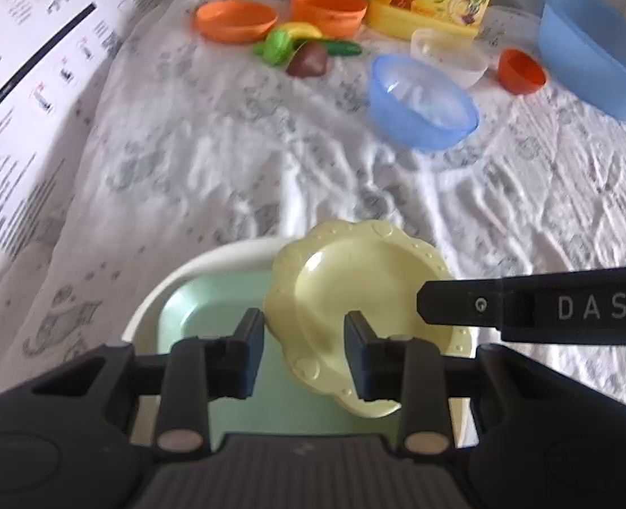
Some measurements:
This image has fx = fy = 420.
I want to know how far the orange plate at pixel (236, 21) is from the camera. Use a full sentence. The orange plate at pixel (236, 21) sits 42.9 centimetres from the camera.
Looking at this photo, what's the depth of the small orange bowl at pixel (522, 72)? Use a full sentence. The estimated depth of the small orange bowl at pixel (522, 72) from the camera is 45.0 centimetres.
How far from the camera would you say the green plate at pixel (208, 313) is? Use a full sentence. From where the picture was taken, the green plate at pixel (208, 313) is about 23.8 centimetres away.
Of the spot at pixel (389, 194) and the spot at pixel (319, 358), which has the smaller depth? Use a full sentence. Looking at the spot at pixel (389, 194) and the spot at pixel (319, 358), the camera sits closer to the spot at pixel (319, 358).
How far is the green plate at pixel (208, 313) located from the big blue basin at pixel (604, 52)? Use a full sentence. The green plate at pixel (208, 313) and the big blue basin at pixel (604, 52) sit about 54.2 centimetres from each other.
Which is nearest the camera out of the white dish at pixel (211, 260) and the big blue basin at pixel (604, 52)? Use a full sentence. Measured from the camera, the closer of the white dish at pixel (211, 260) and the big blue basin at pixel (604, 52) is the white dish.
